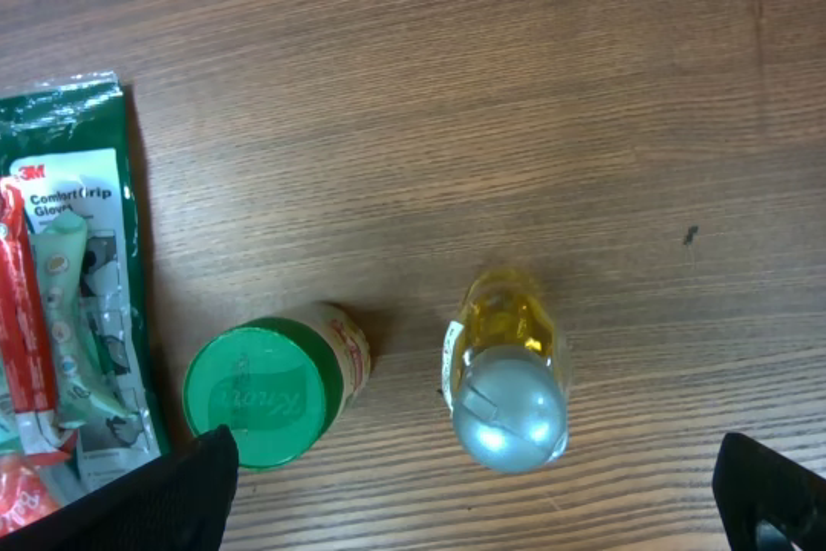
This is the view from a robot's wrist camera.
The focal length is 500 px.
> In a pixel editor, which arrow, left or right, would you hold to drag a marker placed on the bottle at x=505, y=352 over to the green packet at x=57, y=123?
Left
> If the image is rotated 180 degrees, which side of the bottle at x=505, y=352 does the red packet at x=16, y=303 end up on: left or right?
Right
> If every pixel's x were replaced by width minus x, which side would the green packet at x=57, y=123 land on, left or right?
Right
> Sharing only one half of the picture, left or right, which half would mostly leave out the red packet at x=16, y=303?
Right
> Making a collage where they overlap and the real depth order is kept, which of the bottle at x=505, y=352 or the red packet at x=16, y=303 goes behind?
The red packet
